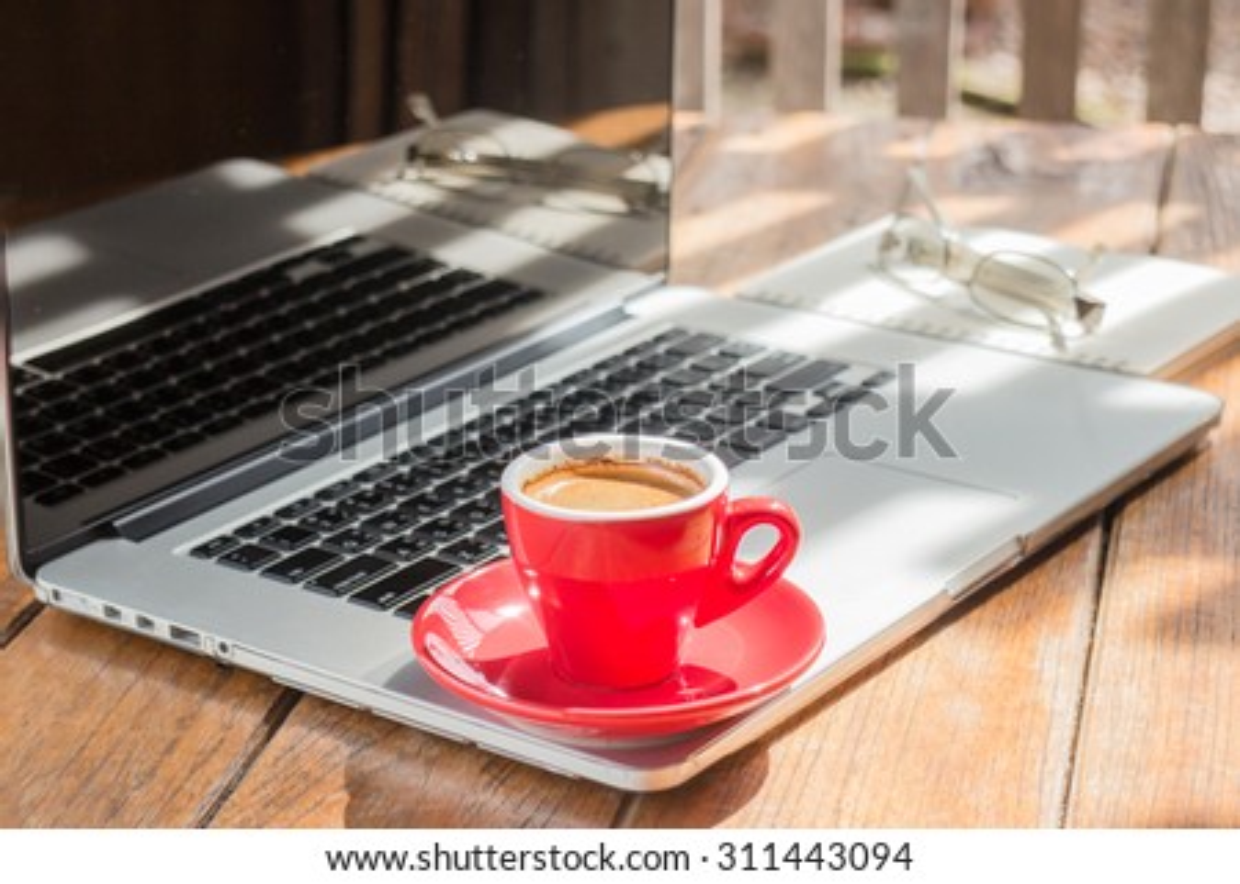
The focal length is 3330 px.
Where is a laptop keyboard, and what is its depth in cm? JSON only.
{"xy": [467, 461], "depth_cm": 109.9}
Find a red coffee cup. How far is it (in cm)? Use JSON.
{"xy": [635, 560], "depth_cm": 92.2}
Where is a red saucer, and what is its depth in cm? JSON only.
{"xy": [535, 695], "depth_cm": 94.0}
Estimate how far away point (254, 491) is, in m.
1.081
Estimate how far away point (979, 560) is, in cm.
102.2
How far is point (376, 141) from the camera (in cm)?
111.9
